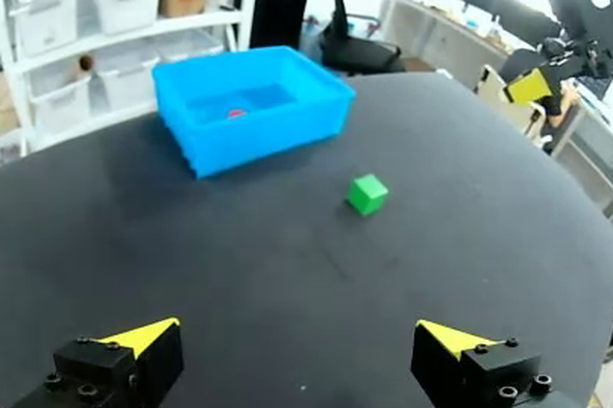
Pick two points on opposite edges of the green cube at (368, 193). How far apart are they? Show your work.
Physical size: about 4.5 cm
Opposite edges: (353, 208), (381, 181)
Apparent size = sqrt((381 - 353)^2 + (208 - 181)^2) = 39 px
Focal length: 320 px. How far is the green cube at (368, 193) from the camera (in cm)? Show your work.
Distance = focal length * physical size / apparent size = 320 * 4.5 / 39 = 36.9 cm
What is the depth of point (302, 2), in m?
1.535
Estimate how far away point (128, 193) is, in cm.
31.8
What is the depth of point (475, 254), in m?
0.352
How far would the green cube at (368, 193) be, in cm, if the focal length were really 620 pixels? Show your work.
Distance = focal length * physical size / apparent size = 620 * 4.5 / 39 = 71.5 cm
